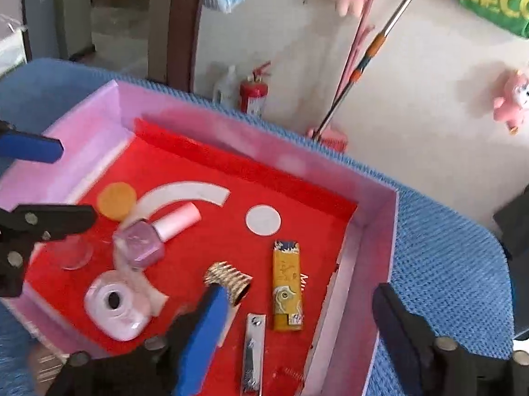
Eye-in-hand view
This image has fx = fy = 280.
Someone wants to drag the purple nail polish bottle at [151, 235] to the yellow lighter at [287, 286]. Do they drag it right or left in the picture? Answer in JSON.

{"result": "right"}

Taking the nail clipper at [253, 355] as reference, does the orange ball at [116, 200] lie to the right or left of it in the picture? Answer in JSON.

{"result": "left"}

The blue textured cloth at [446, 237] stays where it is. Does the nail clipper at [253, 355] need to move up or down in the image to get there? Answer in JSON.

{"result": "up"}

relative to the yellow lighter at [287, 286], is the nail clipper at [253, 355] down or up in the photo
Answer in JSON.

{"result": "down"}

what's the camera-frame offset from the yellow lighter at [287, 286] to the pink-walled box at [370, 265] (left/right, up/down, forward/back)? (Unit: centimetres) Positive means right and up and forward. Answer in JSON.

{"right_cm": 6.5, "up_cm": 1.5, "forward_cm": 0.2}

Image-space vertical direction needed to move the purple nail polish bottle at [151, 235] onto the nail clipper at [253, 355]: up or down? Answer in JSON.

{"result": "down"}

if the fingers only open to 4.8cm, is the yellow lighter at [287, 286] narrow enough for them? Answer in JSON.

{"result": true}

